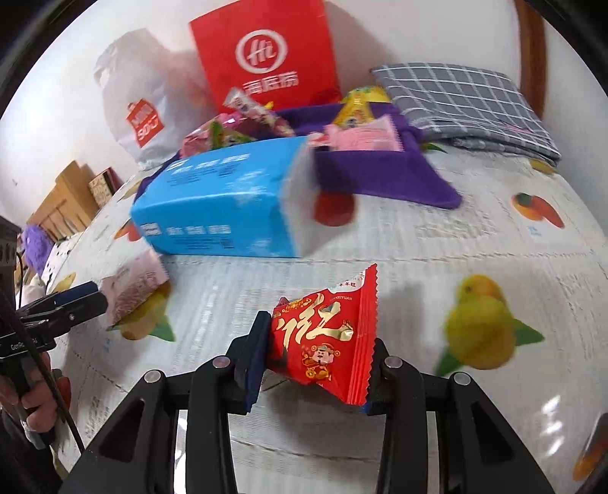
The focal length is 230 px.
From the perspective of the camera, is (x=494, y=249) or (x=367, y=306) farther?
(x=494, y=249)

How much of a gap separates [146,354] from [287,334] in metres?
0.119

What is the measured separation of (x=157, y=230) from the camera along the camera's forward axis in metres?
0.171

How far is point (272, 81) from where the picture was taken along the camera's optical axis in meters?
0.310

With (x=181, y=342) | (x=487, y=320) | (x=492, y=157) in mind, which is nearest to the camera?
(x=487, y=320)

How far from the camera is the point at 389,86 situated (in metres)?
0.287

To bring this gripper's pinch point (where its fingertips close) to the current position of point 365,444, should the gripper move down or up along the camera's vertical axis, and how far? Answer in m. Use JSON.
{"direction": "down", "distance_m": 0.049}

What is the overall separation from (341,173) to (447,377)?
176 millimetres

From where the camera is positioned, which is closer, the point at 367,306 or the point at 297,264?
the point at 367,306

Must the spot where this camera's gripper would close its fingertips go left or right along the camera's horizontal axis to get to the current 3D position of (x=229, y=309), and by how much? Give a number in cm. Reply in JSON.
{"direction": "left", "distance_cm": 5.4}

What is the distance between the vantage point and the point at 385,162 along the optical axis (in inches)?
7.05

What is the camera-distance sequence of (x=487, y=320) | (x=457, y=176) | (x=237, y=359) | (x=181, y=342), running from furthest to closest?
(x=457, y=176) → (x=181, y=342) → (x=487, y=320) → (x=237, y=359)

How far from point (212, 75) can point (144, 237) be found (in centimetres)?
33.0

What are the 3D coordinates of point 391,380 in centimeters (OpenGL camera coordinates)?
(2.9, -4.2, -7.0)

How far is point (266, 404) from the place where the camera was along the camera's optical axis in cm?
10.1

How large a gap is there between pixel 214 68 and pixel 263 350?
447 millimetres

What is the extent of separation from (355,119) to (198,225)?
21.9 centimetres

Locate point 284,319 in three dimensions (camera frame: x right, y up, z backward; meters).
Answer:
(-0.011, -0.027, -0.101)

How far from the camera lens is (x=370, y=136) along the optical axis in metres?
0.195

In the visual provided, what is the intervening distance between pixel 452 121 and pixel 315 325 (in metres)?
0.318

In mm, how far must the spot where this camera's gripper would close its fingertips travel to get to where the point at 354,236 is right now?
74

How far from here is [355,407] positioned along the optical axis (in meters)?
0.094

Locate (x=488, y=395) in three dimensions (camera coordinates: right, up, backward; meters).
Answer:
(0.093, -0.071, -0.079)

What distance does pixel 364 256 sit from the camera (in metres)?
0.157

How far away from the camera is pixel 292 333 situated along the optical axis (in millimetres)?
92

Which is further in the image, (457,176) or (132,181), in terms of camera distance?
(132,181)

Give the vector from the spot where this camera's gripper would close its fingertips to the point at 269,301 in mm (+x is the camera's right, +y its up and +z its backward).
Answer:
(-26, 9, -16)
